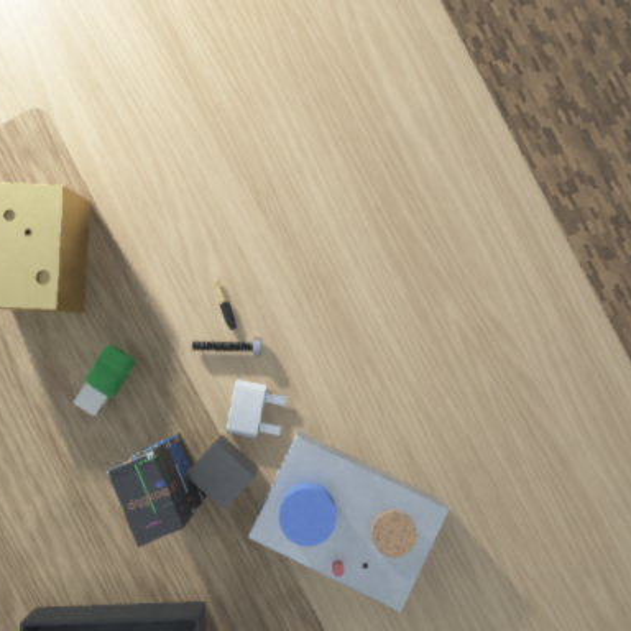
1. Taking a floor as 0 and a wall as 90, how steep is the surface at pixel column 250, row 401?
roughly 0 degrees
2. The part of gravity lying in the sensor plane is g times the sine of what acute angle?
roughly 2 degrees
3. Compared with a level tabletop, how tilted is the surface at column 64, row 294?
roughly 89 degrees
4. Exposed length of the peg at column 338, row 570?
roughly 0.01 m
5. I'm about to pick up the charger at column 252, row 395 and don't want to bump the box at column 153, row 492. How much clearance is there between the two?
roughly 0.03 m
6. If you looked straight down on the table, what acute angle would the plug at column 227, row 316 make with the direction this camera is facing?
roughly 16 degrees
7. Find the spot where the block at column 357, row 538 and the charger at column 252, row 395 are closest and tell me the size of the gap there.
roughly 0.01 m
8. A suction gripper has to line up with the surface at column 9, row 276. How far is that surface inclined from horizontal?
roughly 0 degrees
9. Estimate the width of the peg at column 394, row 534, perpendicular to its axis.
roughly 0.03 m
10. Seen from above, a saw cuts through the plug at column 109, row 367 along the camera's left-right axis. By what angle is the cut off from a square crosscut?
roughly 36 degrees
